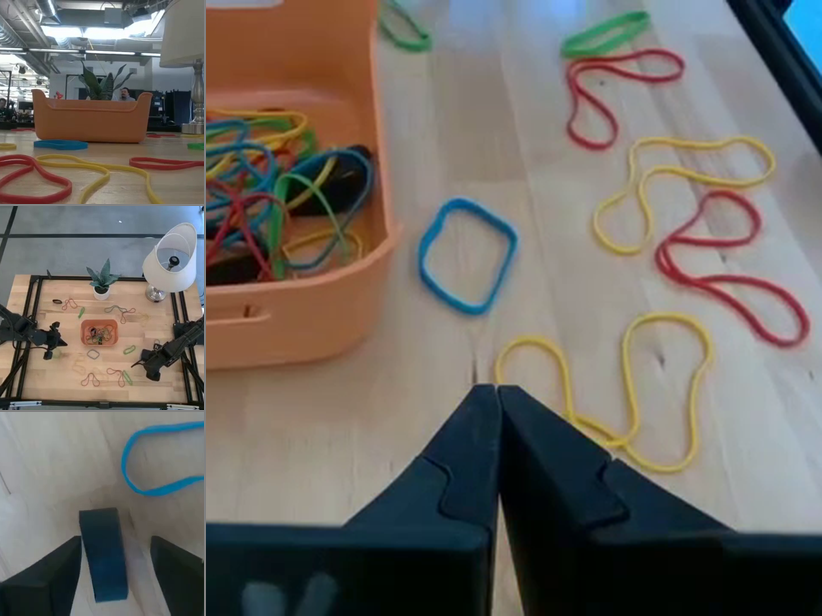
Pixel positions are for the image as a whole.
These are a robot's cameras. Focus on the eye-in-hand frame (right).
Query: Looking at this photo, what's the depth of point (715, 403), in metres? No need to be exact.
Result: Maybe 0.26 metres.
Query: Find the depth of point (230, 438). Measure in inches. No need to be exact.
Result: Roughly 8 inches.
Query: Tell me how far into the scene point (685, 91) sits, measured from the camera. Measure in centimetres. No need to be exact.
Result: It's 38 centimetres away.
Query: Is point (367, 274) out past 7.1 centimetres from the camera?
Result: yep
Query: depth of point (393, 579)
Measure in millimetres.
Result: 34 millimetres, roughly.
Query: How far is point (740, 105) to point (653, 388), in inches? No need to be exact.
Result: Estimated: 9 inches.
